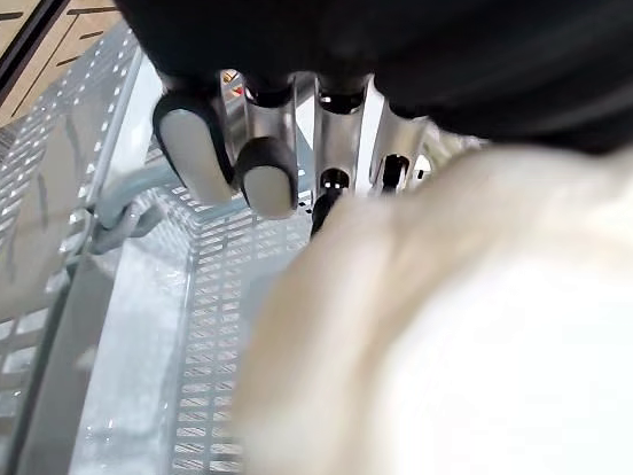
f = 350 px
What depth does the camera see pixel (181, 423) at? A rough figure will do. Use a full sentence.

Pixel (181, 423) appears at a camera distance of 33 centimetres.

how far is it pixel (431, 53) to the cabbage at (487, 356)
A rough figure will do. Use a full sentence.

The estimated distance from the cabbage at (487, 356) to pixel (431, 53) is 4 centimetres.

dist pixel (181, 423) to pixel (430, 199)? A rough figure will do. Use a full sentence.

Pixel (430, 199) lies at a distance from pixel (181, 423) of about 37 centimetres.

